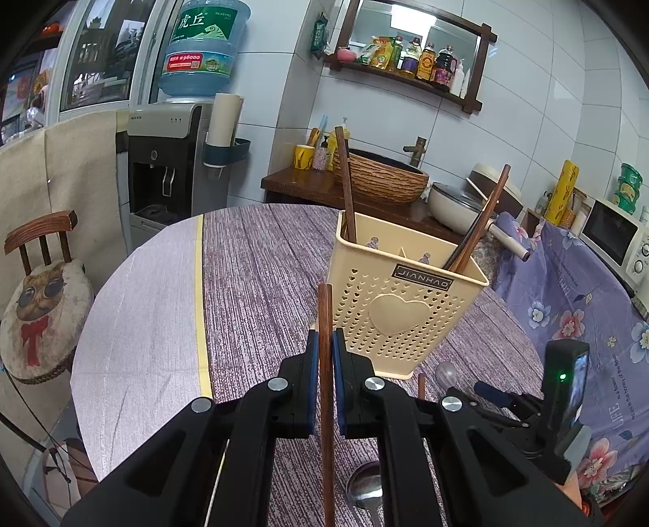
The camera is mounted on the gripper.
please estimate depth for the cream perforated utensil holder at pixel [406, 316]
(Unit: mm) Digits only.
210

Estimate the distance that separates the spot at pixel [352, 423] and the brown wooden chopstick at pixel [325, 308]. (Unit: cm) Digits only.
6.4

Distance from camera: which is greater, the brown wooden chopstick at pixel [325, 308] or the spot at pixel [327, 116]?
spot at pixel [327, 116]

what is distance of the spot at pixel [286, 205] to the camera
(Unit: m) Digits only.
0.615

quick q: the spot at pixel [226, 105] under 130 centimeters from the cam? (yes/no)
yes

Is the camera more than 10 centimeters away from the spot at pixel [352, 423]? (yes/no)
no

